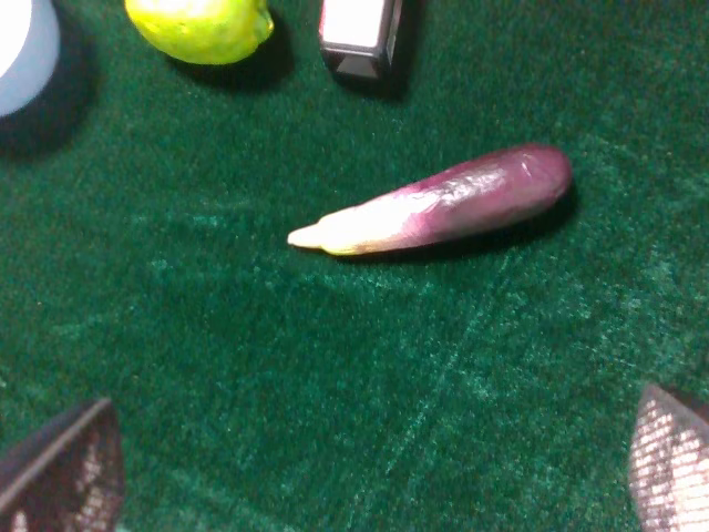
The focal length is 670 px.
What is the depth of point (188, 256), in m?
0.434
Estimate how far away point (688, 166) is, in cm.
43.1
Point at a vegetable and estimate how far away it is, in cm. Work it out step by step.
Location: (489, 193)
Endpoints: (326, 251), (569, 164)
Size in pixels = sqrt((569 - 326)**2 + (251 - 164)**2) = 258 px
Physical size ~ 15.3 cm
Distance from the camera = focal length * physical size / size in pixels = 670 * 15.3 / 258 = 39.7 cm
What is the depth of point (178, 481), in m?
0.424
